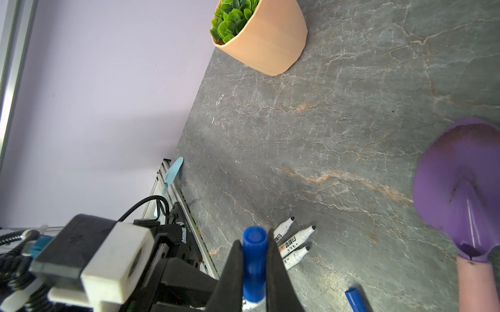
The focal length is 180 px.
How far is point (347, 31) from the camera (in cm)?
26.0
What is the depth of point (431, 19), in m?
0.194
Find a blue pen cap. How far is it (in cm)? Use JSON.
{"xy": [254, 234], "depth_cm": 8.4}
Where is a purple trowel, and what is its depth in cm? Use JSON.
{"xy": [457, 174], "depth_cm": 14.5}
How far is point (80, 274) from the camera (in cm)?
9.0
